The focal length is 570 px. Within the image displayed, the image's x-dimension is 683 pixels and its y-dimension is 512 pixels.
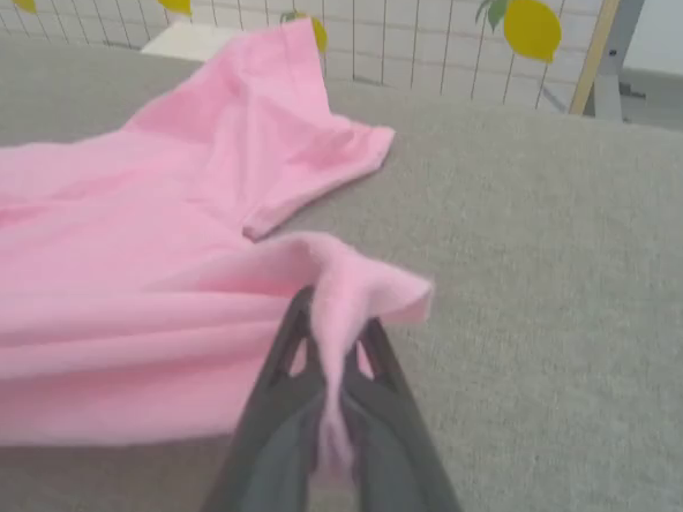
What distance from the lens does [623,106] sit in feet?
3.273

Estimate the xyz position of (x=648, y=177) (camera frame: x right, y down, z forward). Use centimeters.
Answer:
(17.2, -4.4, 32.8)

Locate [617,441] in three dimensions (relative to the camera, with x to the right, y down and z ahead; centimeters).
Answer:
(10.1, 6.7, 21.3)

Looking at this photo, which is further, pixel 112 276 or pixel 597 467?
pixel 112 276

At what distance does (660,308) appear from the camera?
0.844 feet

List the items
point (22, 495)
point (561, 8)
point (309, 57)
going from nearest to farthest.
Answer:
1. point (22, 495)
2. point (309, 57)
3. point (561, 8)

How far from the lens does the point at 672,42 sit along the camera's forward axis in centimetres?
92.7

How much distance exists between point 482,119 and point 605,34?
53.0 cm

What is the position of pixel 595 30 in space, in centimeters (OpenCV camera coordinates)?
(34.5, -30.6, 78.5)

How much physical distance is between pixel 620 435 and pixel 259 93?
9.17 inches

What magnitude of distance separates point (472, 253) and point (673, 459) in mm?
117

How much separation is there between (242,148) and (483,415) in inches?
6.96

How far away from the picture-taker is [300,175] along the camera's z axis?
0.304 metres

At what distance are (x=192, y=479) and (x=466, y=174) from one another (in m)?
0.216

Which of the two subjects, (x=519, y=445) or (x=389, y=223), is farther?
(x=389, y=223)

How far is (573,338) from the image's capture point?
0.245m

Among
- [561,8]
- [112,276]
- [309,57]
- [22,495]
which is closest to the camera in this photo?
[22,495]

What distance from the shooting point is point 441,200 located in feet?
1.013

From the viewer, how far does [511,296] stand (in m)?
0.261

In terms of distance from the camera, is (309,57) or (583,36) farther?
(583,36)

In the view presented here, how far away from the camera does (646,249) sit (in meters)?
0.283

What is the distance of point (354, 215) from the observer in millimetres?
298
